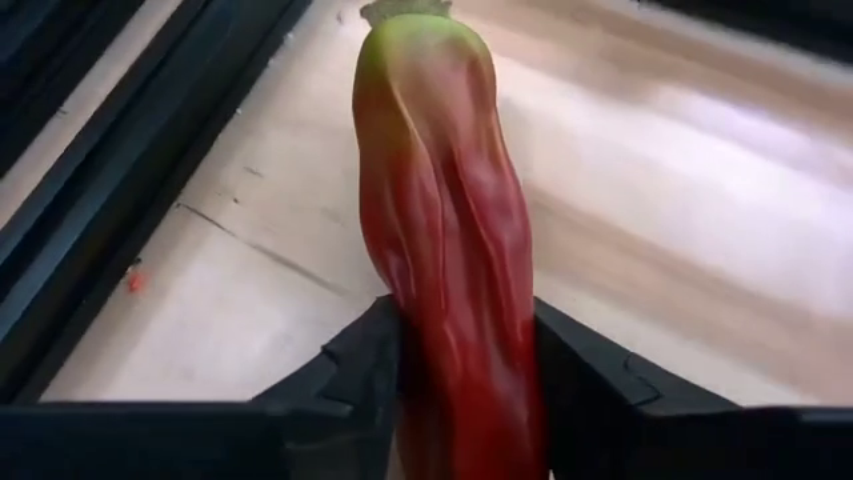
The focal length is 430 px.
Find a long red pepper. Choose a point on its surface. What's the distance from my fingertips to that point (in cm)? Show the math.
Where the fingertips would meet: pixel (469, 318), depth: about 11.0 cm
Long red pepper: pixel (447, 228), depth: about 9.1 cm
Forward = object depth - fingertip depth = 9.1 - 11.0 = -1.9 cm
Right of the fingertips: about -0.6 cm
Down from the fingertips: about -2.2 cm
Straight-line distance = sqrt(forward^2 + right^2 + down^2) = sqrt((-1.9)^2 + (-0.6)^2 + (-2.2)^2) = 3.0 cm
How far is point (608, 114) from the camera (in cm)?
12.6
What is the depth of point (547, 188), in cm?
12.1
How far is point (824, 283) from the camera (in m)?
0.111
